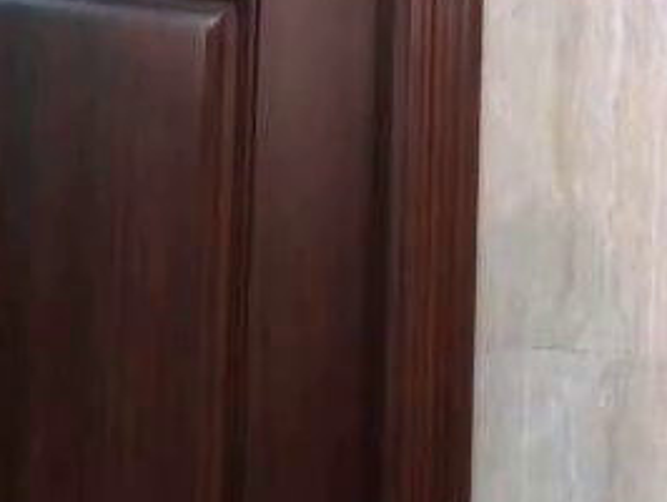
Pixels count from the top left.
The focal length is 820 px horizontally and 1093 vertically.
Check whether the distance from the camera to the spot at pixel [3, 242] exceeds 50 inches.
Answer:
No.
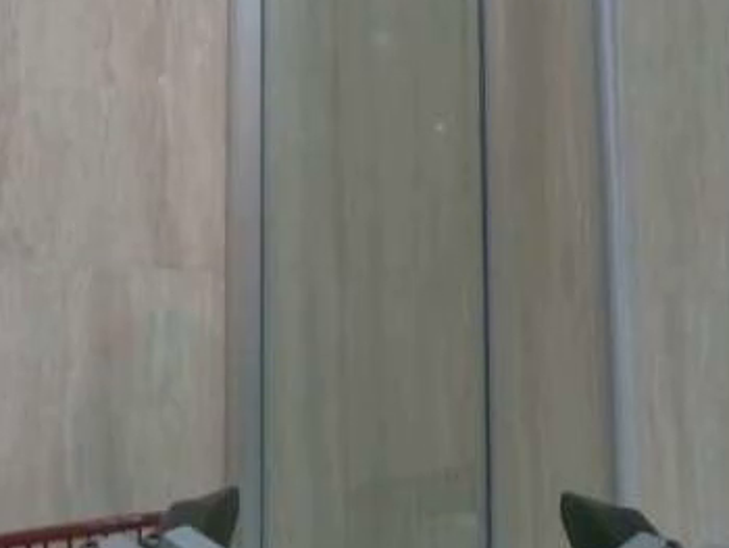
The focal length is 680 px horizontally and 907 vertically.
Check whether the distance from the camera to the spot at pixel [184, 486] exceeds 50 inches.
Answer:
No.
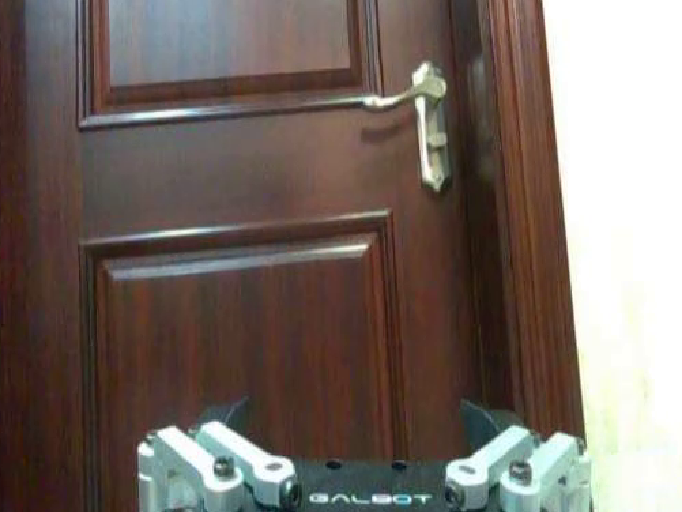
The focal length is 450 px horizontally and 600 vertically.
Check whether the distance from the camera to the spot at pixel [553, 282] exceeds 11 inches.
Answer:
Yes.
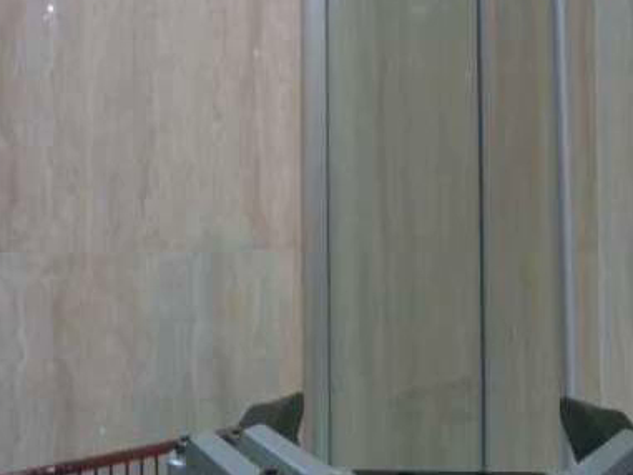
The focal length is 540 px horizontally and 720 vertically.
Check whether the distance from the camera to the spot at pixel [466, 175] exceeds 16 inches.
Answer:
Yes.
